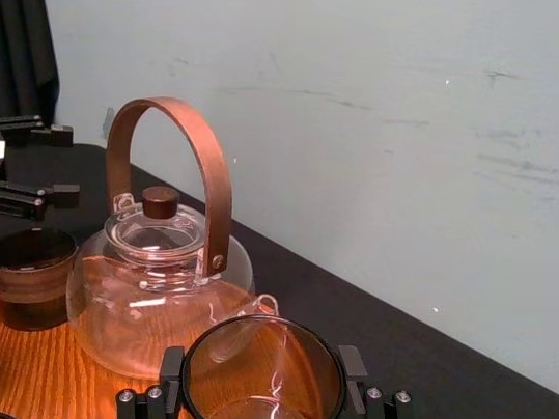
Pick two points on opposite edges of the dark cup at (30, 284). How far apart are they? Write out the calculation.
Real size ≈ 8.6 cm
Opposite edges: (30, 229), (30, 330)
Apparent size = 330 - 229 = 101 px
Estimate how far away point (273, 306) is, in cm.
24.7
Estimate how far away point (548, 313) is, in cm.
31.4
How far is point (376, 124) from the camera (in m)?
0.381
